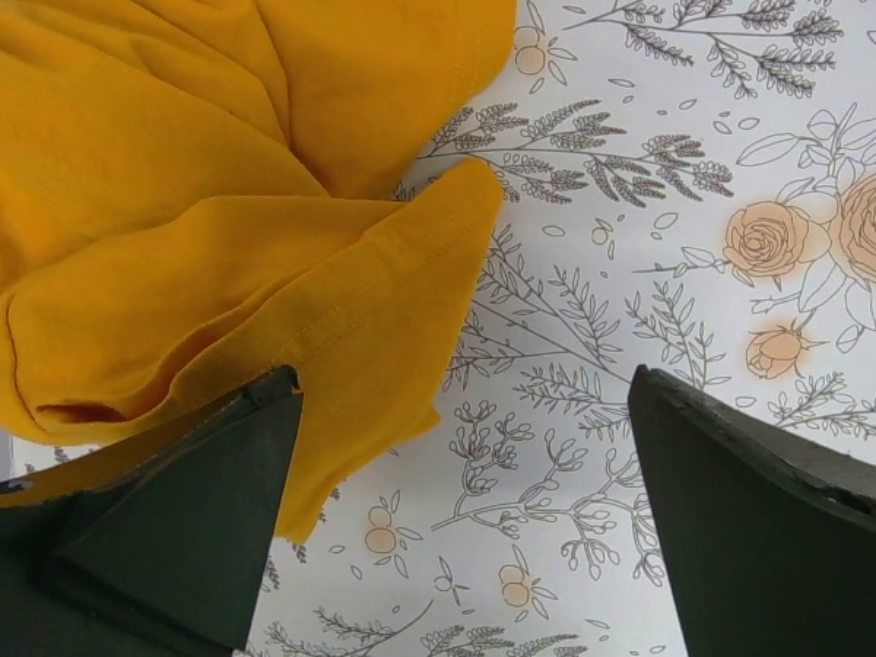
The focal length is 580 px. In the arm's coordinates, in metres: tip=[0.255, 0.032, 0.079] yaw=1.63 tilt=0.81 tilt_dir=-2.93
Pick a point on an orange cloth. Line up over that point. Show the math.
Orange cloth: pixel (219, 117)
Where the gripper would land: (495, 346)
Offset right in the picture ≈ -0.073 m
Offset up in the picture ≈ 0.072 m
Picture right, in the arm's axes = (cos(yaw), sin(yaw)) = (cos(1.63), sin(1.63)) = (-0.059, 0.998)
Picture up, in the arm's axes = (-sin(yaw), cos(yaw)) = (-0.998, -0.059)
Move = offset right × picture right + offset up × picture up = -0.073 × (-0.059, 0.998) + 0.072 × (-0.998, -0.059) = (-0.068, -0.077) m
Target = tip + move = (0.255, 0.032) + (-0.068, -0.077) = (0.187, -0.045) m
Distance to move = √((-0.068)² + (-0.077)²) = 0.103 m
Lined up before the move (within 0.02 m)? 0.103 ≥ 0.02, so no
